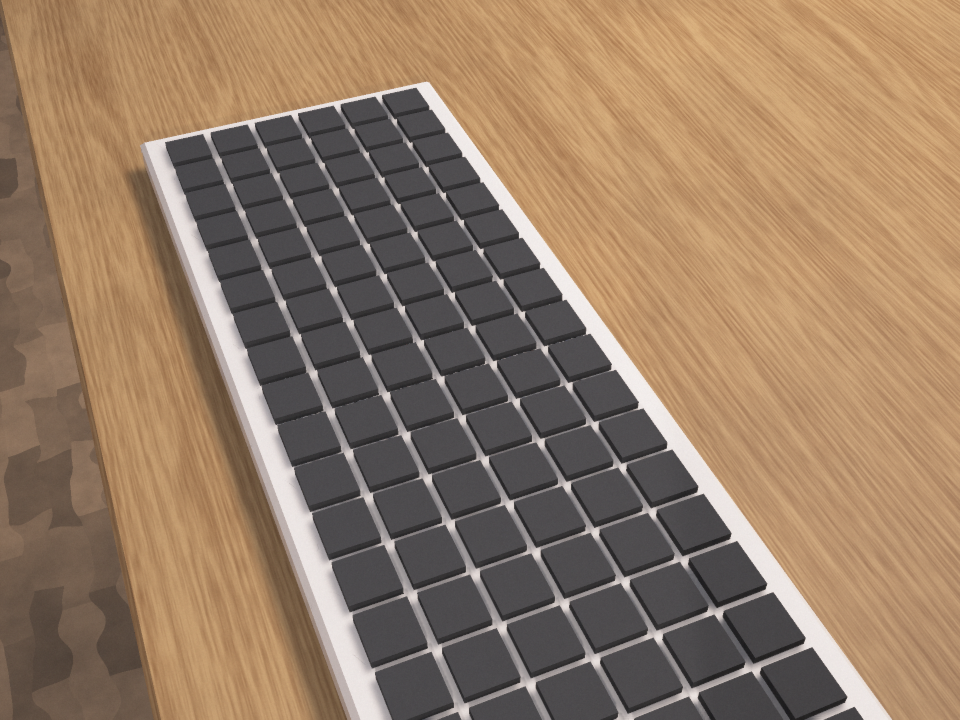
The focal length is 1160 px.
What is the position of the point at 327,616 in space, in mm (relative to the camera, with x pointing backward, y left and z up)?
(-322, 42, -71)

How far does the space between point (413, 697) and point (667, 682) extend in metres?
0.067

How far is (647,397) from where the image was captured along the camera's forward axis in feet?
1.254

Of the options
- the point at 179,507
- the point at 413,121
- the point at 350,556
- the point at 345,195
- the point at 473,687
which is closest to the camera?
the point at 473,687

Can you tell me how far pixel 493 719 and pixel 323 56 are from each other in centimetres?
36.7

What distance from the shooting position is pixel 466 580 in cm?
32.7

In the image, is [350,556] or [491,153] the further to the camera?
[491,153]

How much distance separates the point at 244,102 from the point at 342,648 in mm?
303

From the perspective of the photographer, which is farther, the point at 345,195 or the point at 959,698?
the point at 345,195

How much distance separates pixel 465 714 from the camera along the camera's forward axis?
0.989 feet

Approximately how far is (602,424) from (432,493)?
0.059m

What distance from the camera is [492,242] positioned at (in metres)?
0.437

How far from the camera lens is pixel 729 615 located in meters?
0.319

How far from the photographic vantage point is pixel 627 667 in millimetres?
308

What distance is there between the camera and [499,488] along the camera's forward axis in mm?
355

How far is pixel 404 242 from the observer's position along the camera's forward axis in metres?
0.435

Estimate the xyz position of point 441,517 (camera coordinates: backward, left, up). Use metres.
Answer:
(-0.343, 0.011, -0.047)

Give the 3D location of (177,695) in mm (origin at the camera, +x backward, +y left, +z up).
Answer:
(-320, 83, -92)

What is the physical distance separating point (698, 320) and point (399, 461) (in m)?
0.135

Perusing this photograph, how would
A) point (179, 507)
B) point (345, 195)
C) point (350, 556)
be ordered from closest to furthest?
point (350, 556)
point (179, 507)
point (345, 195)

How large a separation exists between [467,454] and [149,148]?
216 millimetres

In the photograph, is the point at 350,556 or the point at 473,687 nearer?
the point at 473,687

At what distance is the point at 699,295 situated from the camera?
440 mm
